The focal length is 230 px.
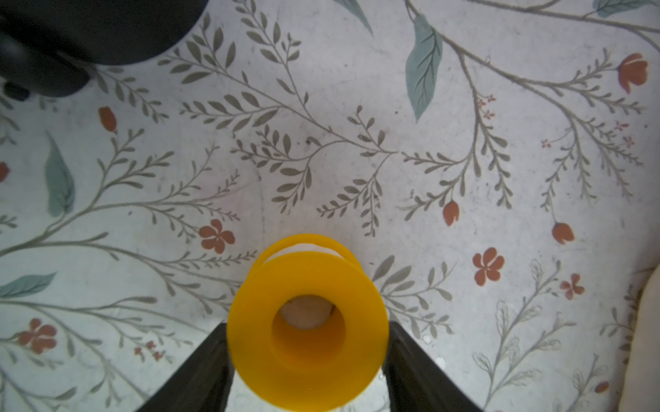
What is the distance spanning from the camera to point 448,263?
0.109 meters

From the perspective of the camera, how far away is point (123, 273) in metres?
0.103

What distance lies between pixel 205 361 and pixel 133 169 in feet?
0.264

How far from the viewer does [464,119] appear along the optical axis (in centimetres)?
10.3

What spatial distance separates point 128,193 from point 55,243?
3.9cm

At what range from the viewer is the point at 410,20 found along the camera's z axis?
9.8cm

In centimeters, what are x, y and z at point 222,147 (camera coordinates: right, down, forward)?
(-3.9, -2.3, 9.9)

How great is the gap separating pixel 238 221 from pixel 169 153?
3.9 cm

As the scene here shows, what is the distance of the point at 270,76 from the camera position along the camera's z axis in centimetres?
9.8

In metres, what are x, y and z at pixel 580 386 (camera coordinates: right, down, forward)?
(0.139, 0.089, 0.120)

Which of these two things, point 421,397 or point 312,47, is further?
point 312,47

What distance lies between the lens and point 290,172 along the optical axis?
102 millimetres

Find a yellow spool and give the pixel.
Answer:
(307, 342)

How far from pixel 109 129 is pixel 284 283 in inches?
3.76

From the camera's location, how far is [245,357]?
7.7 centimetres

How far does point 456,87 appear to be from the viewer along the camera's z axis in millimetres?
102
